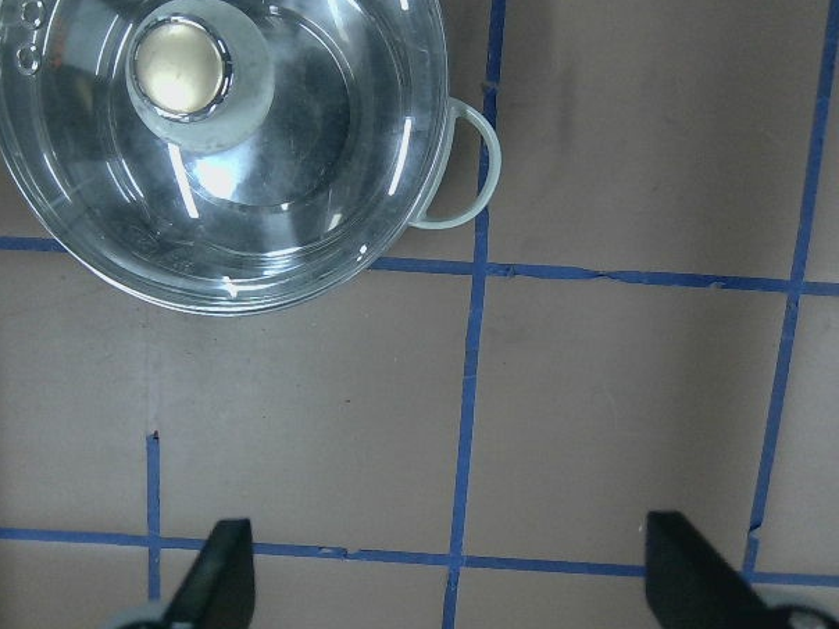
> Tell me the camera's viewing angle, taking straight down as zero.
about 11°
